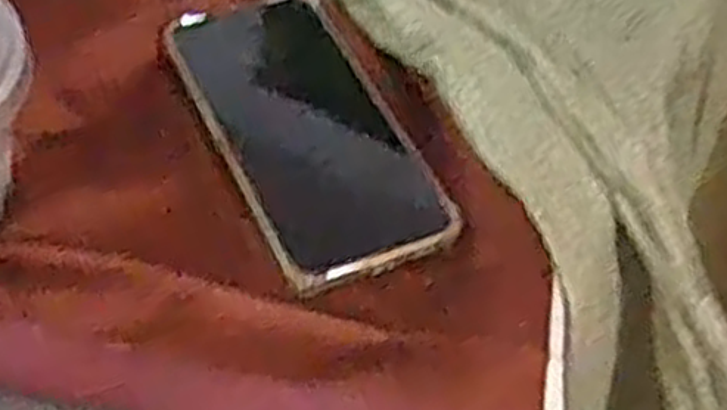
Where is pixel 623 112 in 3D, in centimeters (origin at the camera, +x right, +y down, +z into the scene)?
(11.7, -4.2, 48.8)

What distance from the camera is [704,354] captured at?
1.531 feet

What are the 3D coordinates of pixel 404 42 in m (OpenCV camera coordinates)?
(0.019, -0.074, 0.487)

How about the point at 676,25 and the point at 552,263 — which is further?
the point at 676,25

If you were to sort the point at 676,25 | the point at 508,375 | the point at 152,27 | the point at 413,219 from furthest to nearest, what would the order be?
the point at 676,25
the point at 152,27
the point at 413,219
the point at 508,375

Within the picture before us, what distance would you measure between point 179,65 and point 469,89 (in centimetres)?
13.4

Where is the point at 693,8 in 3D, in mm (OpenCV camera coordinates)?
(176, -105, 580)

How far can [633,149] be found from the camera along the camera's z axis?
0.473 meters

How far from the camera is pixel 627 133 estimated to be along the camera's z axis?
0.477m

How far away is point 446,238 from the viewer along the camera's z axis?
433mm

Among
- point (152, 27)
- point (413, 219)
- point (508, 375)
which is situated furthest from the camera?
point (152, 27)

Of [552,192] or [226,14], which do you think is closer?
[552,192]

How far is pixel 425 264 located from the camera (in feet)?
1.398

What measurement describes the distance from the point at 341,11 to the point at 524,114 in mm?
111

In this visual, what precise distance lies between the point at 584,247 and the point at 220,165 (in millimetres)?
159

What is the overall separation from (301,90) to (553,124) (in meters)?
0.113

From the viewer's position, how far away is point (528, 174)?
446 mm

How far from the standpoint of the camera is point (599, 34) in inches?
20.77

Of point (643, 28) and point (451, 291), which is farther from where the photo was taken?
point (643, 28)

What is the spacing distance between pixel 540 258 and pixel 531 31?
132 mm

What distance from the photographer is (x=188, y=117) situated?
0.471 m

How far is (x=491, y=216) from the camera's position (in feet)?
1.441

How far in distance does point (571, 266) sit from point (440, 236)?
0.181ft
